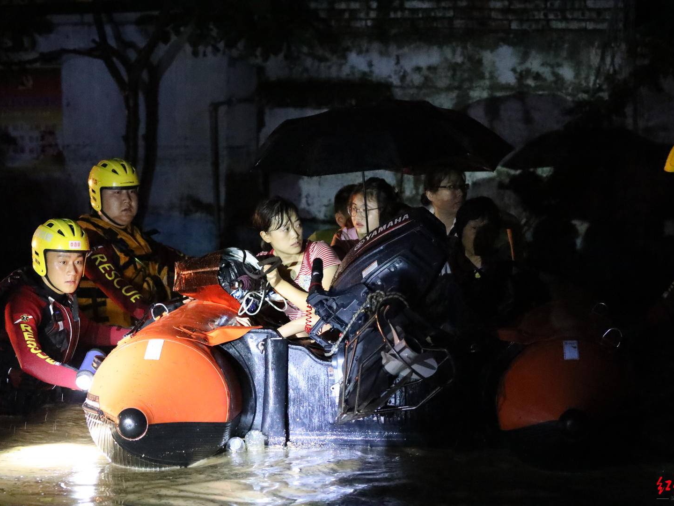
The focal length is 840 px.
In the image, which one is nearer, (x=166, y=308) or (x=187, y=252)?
(x=166, y=308)

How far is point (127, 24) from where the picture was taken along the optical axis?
11245 mm

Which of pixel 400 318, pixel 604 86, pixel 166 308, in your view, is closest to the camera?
pixel 400 318

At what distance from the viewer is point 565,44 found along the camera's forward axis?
10544mm

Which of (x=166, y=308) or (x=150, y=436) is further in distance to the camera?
(x=166, y=308)

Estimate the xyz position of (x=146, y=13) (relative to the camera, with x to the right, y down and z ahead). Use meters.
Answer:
(-2.54, -3.18, 11.20)

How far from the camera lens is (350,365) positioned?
468cm

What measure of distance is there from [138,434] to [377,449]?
62.9 inches

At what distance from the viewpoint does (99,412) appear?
200 inches

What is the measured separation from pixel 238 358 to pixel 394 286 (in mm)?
1297

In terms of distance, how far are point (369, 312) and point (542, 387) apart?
3.94ft

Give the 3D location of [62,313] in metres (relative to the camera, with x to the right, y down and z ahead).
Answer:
(-2.17, 0.48, 6.65)

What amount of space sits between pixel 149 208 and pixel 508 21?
5.27 m

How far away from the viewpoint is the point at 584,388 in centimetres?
497

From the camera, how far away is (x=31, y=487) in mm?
4866

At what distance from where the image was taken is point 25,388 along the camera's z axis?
21.6 ft

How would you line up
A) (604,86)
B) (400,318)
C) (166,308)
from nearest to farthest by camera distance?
(400,318) < (166,308) < (604,86)

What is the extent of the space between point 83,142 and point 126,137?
2.19ft

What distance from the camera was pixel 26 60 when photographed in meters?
11.3

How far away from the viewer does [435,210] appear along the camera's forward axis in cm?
675

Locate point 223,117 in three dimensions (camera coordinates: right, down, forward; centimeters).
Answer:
(-147, -176, 1094)

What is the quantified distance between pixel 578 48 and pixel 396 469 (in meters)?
7.13

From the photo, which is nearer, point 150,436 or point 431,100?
point 150,436
